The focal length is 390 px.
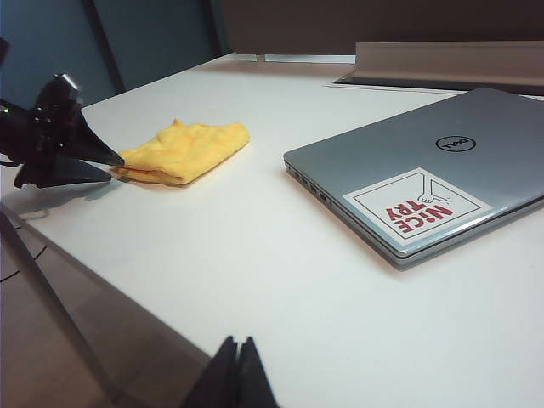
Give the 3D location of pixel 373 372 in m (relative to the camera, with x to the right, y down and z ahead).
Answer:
(0.059, 0.104, 0.238)

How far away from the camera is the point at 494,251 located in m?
0.31

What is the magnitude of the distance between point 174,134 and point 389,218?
1.256 ft

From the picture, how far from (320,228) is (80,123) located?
311 mm

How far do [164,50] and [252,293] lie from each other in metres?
1.99

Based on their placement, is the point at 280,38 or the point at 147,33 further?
the point at 147,33

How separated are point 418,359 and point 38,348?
4.767 feet

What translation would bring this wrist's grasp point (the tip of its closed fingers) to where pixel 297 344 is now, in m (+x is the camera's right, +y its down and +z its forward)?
(0.023, 0.059, 0.168)

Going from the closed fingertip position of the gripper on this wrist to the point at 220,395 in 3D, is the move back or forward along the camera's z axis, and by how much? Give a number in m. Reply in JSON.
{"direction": "back", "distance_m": 0.018}

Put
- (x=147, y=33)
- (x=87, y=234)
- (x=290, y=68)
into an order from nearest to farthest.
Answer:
1. (x=87, y=234)
2. (x=290, y=68)
3. (x=147, y=33)

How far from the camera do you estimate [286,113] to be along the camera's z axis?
2.150 ft

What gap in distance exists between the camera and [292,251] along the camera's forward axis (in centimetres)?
34.7

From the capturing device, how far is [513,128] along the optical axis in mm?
438

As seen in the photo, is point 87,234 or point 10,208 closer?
point 87,234

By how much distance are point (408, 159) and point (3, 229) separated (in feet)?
2.53

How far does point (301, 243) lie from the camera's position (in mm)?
354

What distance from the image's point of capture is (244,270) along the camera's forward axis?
0.34 meters

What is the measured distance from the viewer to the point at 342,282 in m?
0.30

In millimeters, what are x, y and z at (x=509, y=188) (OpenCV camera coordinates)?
(207, -13, 345)

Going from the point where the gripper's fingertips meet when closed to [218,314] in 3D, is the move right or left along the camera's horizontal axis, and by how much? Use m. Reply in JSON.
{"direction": "left", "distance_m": 0.036}

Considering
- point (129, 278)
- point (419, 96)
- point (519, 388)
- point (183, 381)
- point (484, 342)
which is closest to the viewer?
point (519, 388)

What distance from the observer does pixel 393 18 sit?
741 mm

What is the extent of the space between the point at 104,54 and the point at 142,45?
0.20 meters

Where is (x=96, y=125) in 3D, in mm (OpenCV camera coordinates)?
(-359, -154, 773)

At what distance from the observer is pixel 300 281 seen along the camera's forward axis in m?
0.31

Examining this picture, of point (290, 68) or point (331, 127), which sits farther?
point (290, 68)

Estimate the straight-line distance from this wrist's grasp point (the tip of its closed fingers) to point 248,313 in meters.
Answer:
0.20
